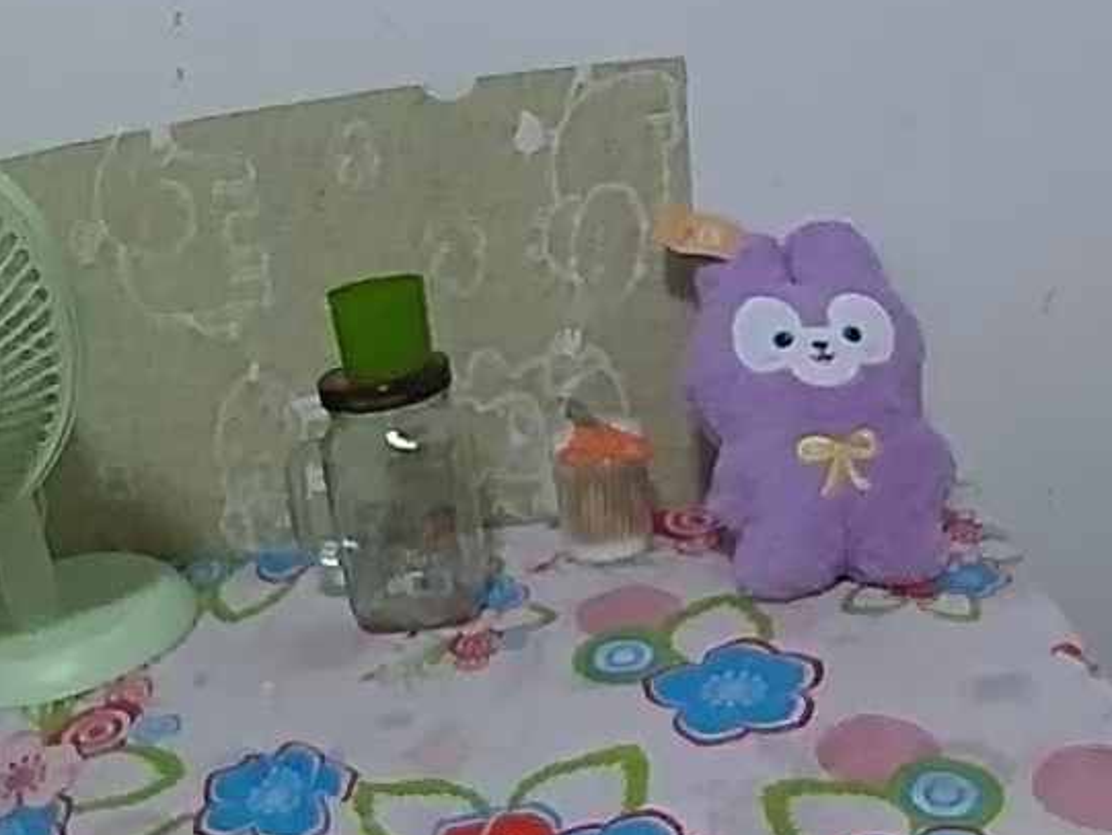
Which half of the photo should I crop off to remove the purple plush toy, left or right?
right
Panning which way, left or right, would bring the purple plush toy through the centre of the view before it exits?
right
